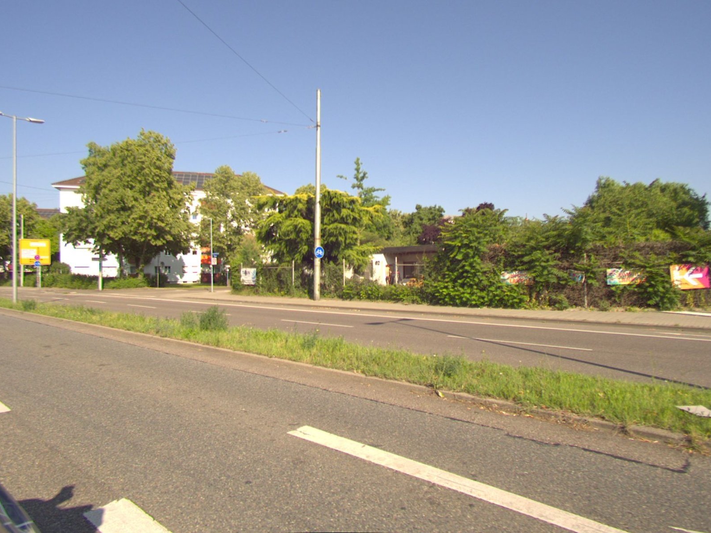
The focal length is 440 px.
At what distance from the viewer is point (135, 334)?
10.1m

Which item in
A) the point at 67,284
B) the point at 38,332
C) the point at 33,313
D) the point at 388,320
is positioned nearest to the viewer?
the point at 38,332

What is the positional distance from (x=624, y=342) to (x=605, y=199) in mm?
33037

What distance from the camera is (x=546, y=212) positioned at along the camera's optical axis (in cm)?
1829

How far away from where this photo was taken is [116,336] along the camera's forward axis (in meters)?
10.1

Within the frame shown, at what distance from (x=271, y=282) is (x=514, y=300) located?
14418 millimetres

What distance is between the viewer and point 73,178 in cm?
6371

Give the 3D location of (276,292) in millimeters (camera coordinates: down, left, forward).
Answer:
(1477, 4691, 26131)

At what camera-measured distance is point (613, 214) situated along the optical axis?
667 inches

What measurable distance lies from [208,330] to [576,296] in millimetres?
13908

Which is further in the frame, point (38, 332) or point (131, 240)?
point (131, 240)

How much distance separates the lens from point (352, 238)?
78.2 ft

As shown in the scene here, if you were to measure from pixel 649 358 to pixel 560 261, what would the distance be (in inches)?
388

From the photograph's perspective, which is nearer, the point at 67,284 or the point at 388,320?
the point at 388,320

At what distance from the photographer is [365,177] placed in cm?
4222

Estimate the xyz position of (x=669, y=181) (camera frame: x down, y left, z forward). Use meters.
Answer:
(-7.75, -29.40, 42.73)

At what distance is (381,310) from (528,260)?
242 inches

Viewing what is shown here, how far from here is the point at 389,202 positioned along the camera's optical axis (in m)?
42.3

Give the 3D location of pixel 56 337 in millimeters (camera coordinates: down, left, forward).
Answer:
(1586, 6864, 9936)

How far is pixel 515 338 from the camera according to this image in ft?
32.3

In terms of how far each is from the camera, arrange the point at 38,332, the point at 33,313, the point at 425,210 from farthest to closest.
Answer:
1. the point at 425,210
2. the point at 33,313
3. the point at 38,332

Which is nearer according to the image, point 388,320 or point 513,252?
point 388,320

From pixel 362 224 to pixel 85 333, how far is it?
17.2 meters
